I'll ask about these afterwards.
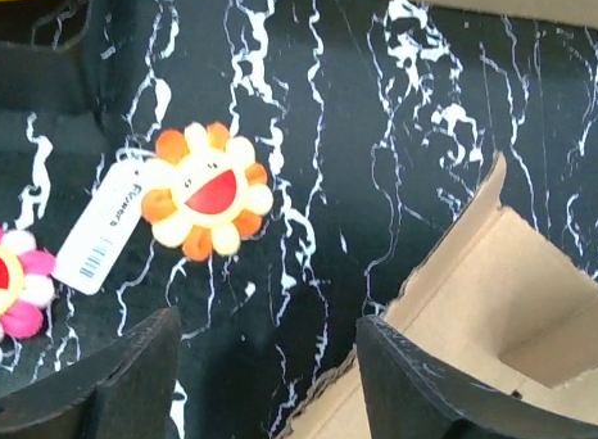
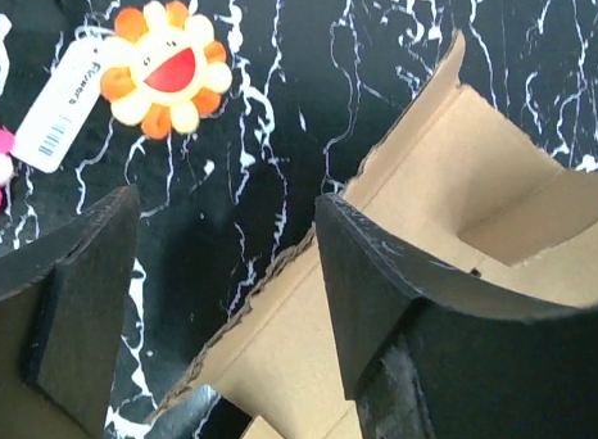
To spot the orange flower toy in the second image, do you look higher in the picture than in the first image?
yes
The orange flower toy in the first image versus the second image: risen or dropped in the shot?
dropped
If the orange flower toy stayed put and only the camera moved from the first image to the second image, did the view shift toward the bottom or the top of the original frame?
the bottom
